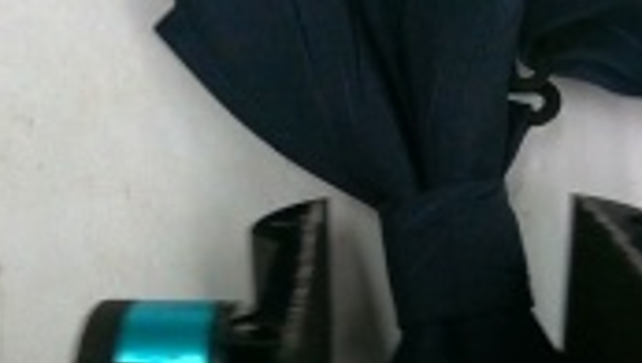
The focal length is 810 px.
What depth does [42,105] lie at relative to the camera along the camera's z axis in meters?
0.113

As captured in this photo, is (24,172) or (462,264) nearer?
(462,264)

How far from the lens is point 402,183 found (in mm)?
93

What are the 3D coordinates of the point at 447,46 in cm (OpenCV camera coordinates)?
(1.4, -1.5, 9.2)

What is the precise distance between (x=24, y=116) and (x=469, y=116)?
61 mm

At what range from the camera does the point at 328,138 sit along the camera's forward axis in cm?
10.4

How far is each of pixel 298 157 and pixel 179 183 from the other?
0.017 meters

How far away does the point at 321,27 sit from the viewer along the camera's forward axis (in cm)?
9.6

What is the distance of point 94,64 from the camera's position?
4.50 inches

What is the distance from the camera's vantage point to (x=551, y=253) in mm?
114

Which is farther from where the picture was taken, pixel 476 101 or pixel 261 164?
pixel 261 164

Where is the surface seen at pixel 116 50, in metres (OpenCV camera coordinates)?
(-0.028, -0.018, 0.115)

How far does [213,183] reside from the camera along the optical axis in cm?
11.3

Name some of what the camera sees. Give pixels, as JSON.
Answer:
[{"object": "dark bow tie", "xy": [424, 72]}]

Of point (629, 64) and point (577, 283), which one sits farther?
point (629, 64)

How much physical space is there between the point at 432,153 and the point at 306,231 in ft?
0.057

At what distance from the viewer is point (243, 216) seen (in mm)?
112

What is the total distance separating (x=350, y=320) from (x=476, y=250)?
2.6 centimetres
